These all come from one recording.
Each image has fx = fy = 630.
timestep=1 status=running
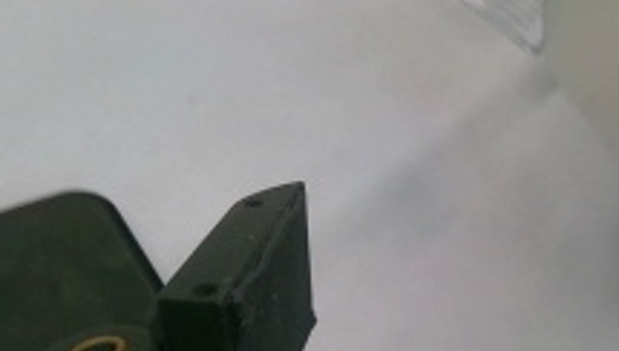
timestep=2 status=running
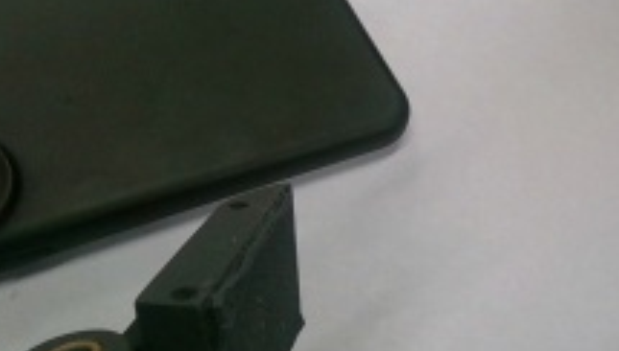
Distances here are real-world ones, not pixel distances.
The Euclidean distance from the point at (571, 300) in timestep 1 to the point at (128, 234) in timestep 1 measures 0.167 m.
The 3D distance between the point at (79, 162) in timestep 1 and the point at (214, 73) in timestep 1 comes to 0.065 m.
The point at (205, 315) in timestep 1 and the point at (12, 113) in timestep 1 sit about 0.175 m from each other.
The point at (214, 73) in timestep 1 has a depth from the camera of 0.259 m.
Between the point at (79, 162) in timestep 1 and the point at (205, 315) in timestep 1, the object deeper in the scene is the point at (79, 162) in timestep 1.
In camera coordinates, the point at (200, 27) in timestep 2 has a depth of 0.180 m.
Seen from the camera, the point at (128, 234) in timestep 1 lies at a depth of 0.198 m.
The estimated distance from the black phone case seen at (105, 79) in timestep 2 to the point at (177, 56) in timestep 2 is 0.019 m.
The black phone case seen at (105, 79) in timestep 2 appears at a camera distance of 0.166 m.
